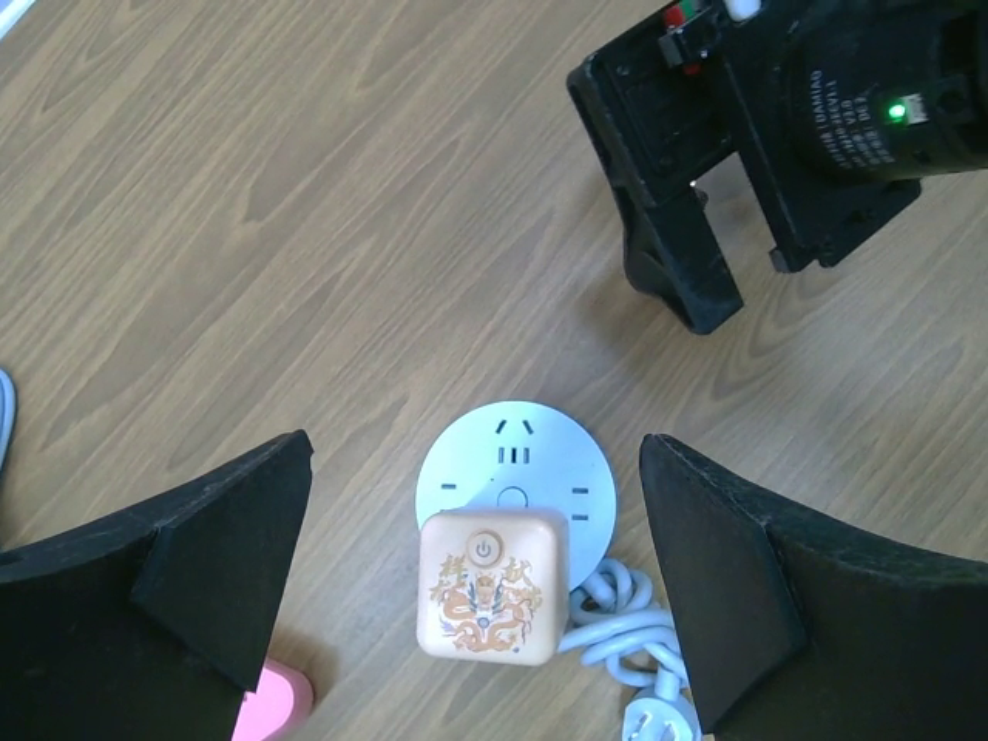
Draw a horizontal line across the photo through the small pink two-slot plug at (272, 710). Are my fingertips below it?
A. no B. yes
A

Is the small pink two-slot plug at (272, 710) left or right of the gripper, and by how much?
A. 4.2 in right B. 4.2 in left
B

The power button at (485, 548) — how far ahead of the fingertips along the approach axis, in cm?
1.5 cm

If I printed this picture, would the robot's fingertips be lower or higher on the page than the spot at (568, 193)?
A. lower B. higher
A

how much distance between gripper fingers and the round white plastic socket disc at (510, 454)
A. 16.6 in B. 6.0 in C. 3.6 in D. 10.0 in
B

